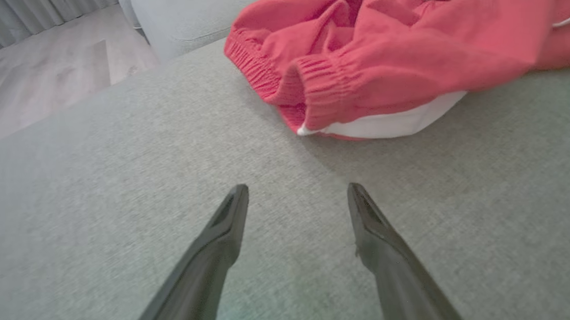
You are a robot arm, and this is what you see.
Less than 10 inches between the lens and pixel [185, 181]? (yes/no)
yes

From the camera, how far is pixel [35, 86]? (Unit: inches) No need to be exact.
Close to 58 inches.

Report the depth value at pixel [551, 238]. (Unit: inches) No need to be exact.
That's 4 inches.

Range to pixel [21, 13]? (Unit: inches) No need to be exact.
Close to 95 inches.

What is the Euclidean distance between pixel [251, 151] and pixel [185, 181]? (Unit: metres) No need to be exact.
Estimated: 0.04 metres.

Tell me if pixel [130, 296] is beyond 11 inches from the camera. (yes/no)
no

